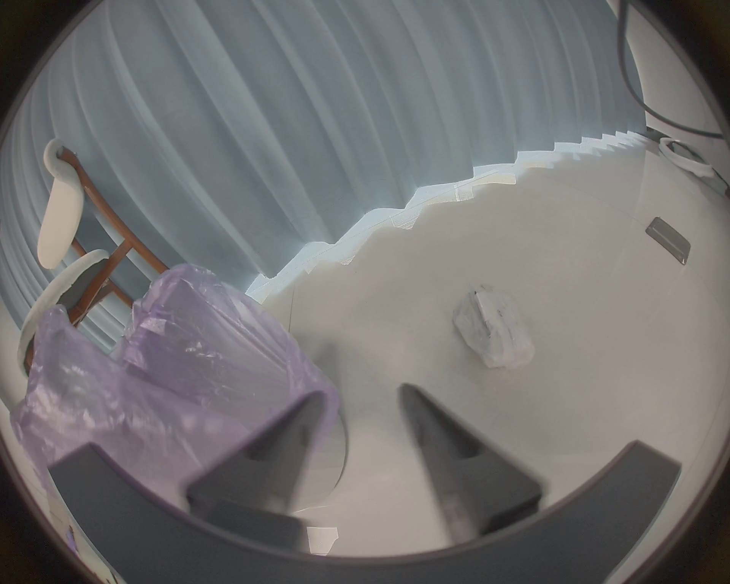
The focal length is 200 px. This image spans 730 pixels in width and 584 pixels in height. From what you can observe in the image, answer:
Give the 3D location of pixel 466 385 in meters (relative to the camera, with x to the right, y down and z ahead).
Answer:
(0.118, 0.107, 0.198)

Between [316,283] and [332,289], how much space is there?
63 millimetres

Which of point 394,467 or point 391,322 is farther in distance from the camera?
point 391,322

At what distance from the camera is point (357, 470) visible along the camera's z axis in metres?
0.18

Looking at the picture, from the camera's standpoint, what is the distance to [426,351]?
24.9 centimetres

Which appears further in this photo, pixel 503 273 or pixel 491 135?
pixel 491 135

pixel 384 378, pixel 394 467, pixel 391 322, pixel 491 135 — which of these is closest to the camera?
pixel 394 467

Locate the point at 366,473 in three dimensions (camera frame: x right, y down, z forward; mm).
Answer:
(2, 204, 174)

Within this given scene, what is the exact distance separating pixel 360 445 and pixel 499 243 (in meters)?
0.39

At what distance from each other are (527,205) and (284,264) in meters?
0.63

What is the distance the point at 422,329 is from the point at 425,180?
458 mm

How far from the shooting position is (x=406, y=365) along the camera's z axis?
24.8 cm

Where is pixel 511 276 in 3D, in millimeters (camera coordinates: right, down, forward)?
(227, -25, 261)

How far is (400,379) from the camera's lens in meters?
0.24

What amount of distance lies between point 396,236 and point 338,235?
6.03 inches

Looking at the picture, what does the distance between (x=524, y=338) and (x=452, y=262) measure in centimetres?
19.1

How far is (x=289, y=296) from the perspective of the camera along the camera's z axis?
1.535 ft

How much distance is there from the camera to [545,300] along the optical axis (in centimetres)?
21.3

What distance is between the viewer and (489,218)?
358 millimetres

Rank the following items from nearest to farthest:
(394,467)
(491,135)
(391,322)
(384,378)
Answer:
(394,467) < (384,378) < (391,322) < (491,135)

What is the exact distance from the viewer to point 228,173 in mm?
369

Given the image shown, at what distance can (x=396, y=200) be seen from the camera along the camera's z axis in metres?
0.51

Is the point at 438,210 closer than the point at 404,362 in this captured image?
No
